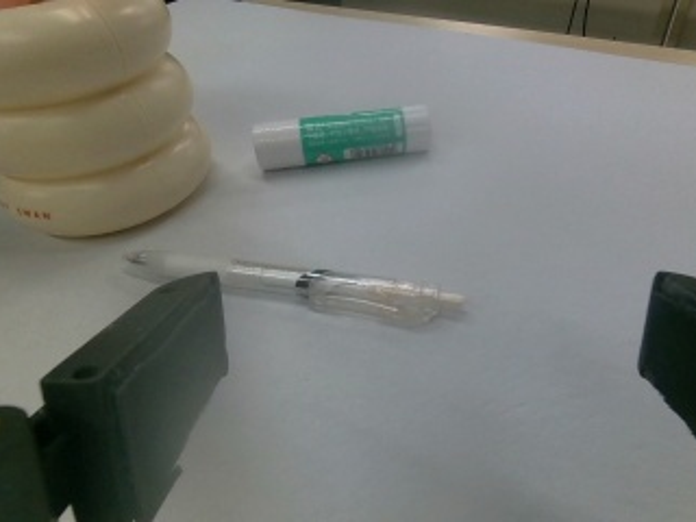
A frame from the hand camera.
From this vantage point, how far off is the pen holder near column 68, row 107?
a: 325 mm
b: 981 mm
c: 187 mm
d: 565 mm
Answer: c
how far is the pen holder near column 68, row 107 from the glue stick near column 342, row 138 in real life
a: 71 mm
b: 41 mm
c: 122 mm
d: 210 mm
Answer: c
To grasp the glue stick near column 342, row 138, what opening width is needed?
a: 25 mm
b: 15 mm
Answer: a
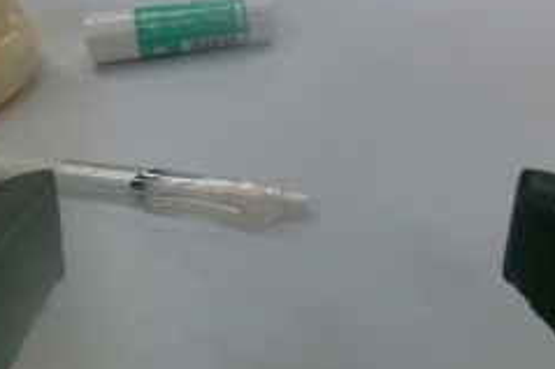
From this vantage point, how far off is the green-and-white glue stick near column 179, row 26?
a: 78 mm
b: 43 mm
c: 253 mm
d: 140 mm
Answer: c
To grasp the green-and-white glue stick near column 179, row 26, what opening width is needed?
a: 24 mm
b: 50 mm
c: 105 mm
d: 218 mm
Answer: a
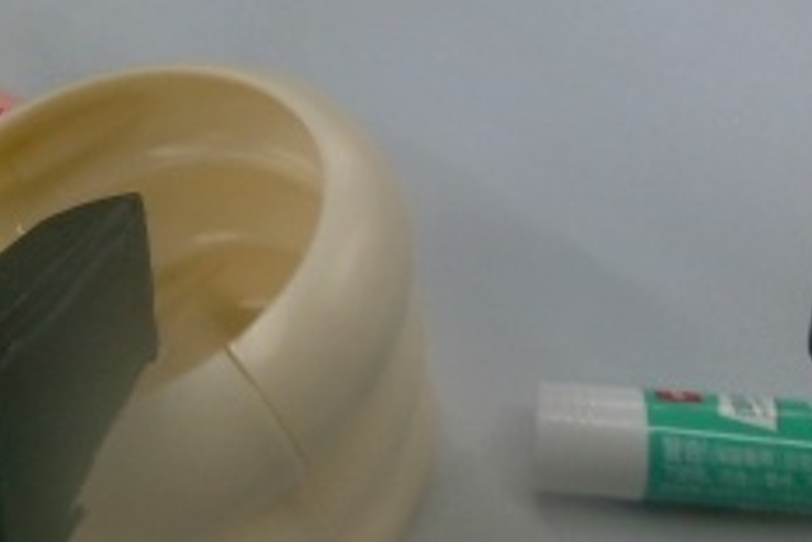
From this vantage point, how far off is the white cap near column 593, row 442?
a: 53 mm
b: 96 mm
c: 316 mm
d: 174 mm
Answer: d
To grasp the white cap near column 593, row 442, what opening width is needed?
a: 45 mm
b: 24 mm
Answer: b
